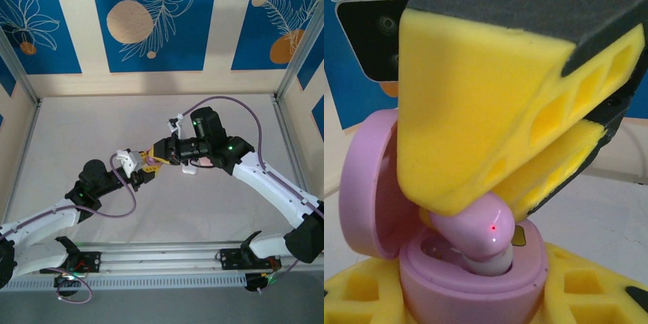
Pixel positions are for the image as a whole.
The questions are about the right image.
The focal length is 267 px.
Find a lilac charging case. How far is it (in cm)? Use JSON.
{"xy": [471, 287], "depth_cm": 5.5}
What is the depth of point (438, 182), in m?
0.051
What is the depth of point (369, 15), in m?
0.115
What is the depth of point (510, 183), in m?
0.073
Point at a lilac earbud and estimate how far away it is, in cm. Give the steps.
Pixel: (474, 233)
Edges: (453, 247), (514, 226)
Size in pixels = sqrt((514 - 453)^2 + (247 - 226)^2) = 65 px
True size ≈ 1.4 cm
Depth = focal length * true size / size in pixels = 267 * 1.4 / 65 = 5.8 cm
